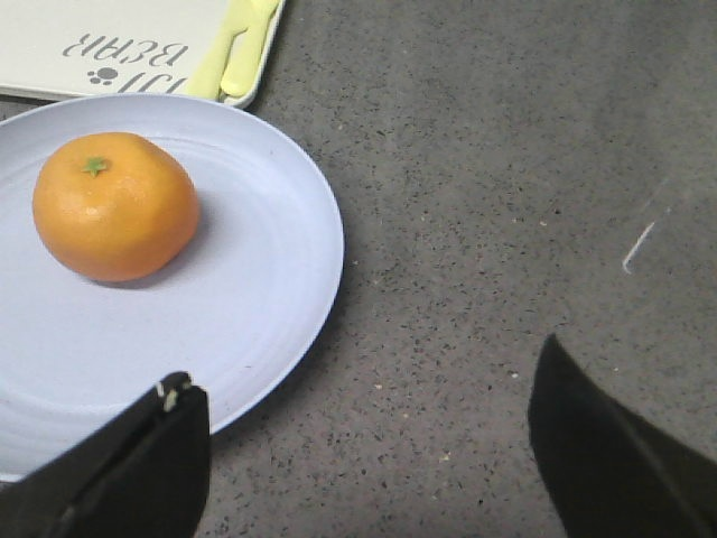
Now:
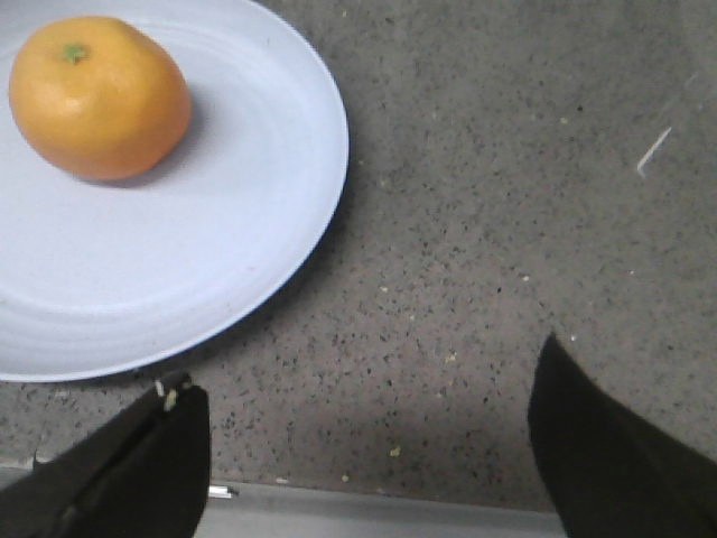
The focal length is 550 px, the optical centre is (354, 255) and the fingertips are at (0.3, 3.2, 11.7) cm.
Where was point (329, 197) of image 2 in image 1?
[325, 296]
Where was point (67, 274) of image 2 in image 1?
[73, 373]
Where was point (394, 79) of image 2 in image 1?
[386, 185]
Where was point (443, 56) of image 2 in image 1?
[430, 165]
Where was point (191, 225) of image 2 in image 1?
[193, 325]
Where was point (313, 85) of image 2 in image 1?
[311, 191]
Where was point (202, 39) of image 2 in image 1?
[211, 151]
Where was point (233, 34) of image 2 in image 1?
[239, 146]
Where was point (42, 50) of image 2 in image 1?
[66, 164]
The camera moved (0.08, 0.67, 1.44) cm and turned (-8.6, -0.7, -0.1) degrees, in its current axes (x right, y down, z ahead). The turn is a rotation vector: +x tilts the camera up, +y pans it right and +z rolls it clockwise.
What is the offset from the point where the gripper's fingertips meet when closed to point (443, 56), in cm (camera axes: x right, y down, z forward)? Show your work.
Match in image 1: (430, 165)
Lens distortion: small, but the point shifts too little to triangulate reliably
Depth by eye ≈ 32.8 cm
Right of the camera = (x − centre x) × depth ÷ focal length = (443 − 354) × 32.8 ÷ 550 = 5.3 cm
Down from the camera = (y − centre y) × depth ÷ focal length = (56 − 255) × 32.8 ÷ 550 = -11.9 cm
From the fingertips = (right, down, depth) − fingertips = (5.3, -11.9, 32.8) − (0.3, 3.2, 11.7) = (5.0, -15.1, 21.1) cm
Between the fingers? no
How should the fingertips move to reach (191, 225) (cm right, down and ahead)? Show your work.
Match in image 1: (193, 325)
Lens distortion: small, but the point shifts too little to triangulate reliably
Depth by eye ≈ 26.3 cm
Right of the camera = (x − centre x) × depth ÷ focal length = (191 − 354) × 26.3 ÷ 550 = -7.8 cm
Down from the camera = (y − centre y) × depth ÷ focal length = (225 − 255) × 26.3 ÷ 550 = -1.4 cm
From the fingertips = (right, down, depth) − fingertips = (-7.8, -1.4, 26.3) − (0.3, 3.2, 11.7) = (-8.1, -4.6, 14.6) cm
Between the fingers? no
